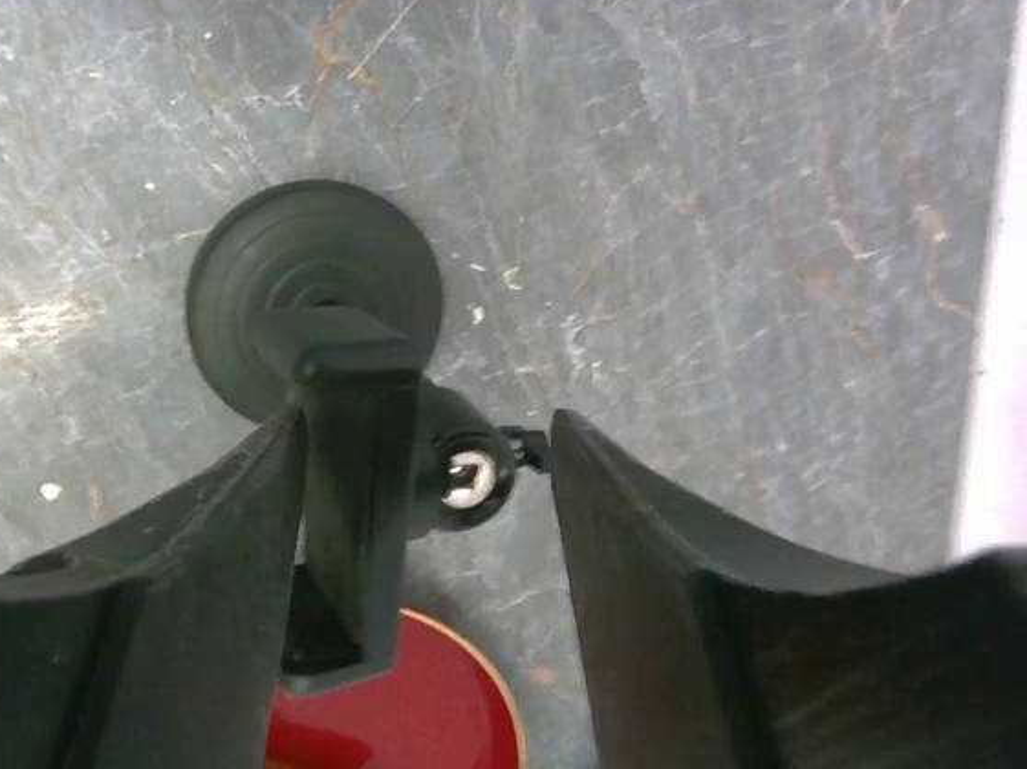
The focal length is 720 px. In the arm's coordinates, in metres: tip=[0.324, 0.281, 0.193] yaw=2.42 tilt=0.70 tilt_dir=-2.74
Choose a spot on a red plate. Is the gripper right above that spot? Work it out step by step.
Red plate: at (443, 713)
Going straight down, the gripper lands at: (418, 419)
Error right in the picture ≈ 0.071 m
Error up in the picture ≈ -0.249 m
Picture right, in the arm's axes = (cos(yaw), sin(yaw)) = (cos(2.42), sin(2.42)) = (-0.751, 0.661)
Picture up, in the arm's axes = (-sin(yaw), cos(yaw)) = (-0.661, -0.751)
Move = error right * picture right + error up * picture up = 0.071 * (-0.751, 0.661) + (-0.249) * (-0.661, -0.751) = (0.111, 0.234) m
Goal = tip + move = (0.324, 0.281) + (0.111, 0.234) = (0.435, 0.515) m
Distance to move = sqrt(0.111^2 + 0.234^2) = 0.259 m
Lined up (within 0.02 m)? 0.259 >= 0.02, so no
